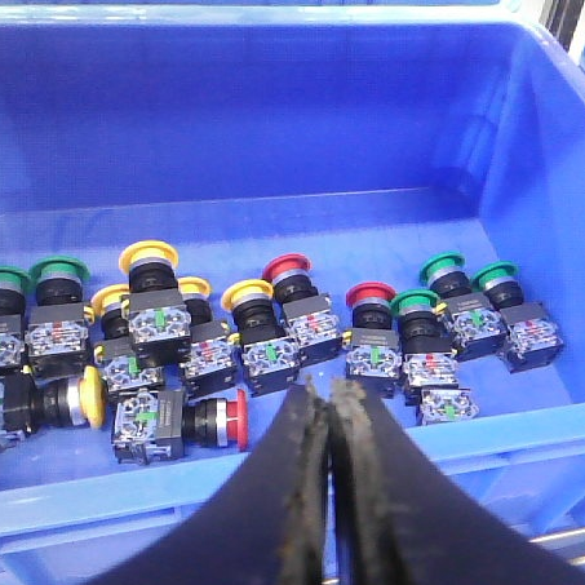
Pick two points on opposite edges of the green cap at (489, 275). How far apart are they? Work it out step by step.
True size ≈ 3.6 cm
Edge pixels: (471, 283), (515, 264)
Size in pixels = √((515 - 471)² + (283 - 264)²) = 48 px
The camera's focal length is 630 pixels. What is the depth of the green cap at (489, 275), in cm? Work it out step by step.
Distance = focal length × true size / size in pixels = 630 × 3.6 / 48 = 47.2 cm
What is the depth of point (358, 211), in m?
0.547
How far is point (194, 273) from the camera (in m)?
0.485
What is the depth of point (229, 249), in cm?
50.4
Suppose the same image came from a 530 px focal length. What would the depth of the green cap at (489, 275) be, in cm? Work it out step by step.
Distance = focal length × true size / size in pixels = 530 × 3.6 / 48 = 39.8 cm
